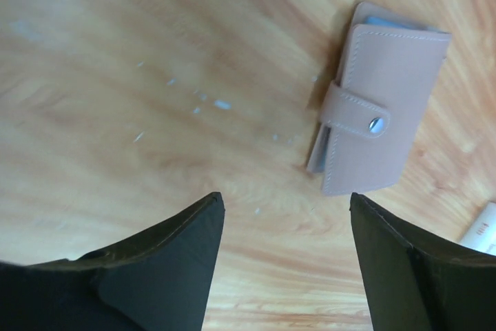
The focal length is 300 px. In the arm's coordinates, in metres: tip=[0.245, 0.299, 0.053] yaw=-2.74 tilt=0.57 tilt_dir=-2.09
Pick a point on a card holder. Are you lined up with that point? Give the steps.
Card holder: at (392, 58)
Spot straight below the gripper: (251, 165)
Error right in the picture: about 0.090 m
Error up in the picture: about 0.054 m
Picture right, in the arm's axes = (cos(yaw), sin(yaw)) = (cos(-2.74), sin(-2.74)) = (-0.920, -0.391)
Picture up, in the arm's axes = (-sin(yaw), cos(yaw)) = (0.391, -0.920)
Move = error right * picture right + error up * picture up = 0.090 * (-0.920, -0.391) + 0.054 * (0.391, -0.920) = (-0.062, -0.085) m
New position = tip + move = (0.245, 0.299) + (-0.062, -0.085) = (0.183, 0.214) m
Length of the move = sqrt((-0.062)^2 + (-0.085)^2) = 0.105 m
Lined up (within 0.02 m)? 0.105 >= 0.02, so no
